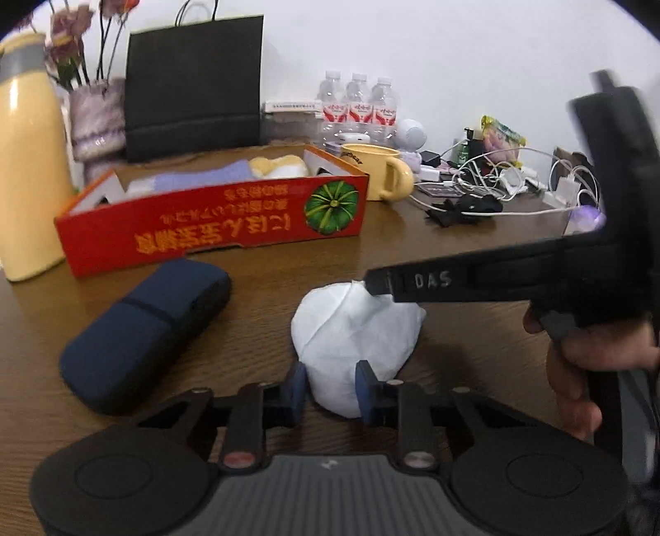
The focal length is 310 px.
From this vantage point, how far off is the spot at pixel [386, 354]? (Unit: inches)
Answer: 6.6 in from the camera.
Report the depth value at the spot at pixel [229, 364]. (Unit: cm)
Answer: 17.7 cm from the camera.
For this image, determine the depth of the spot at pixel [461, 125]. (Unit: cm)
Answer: Maybe 69.6 cm.
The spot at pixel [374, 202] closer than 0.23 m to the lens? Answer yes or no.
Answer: No.
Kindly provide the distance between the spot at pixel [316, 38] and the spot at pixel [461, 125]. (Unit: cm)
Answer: Somewhere around 45.4 cm.
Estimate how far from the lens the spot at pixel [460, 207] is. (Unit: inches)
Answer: Looks like 15.8 in.
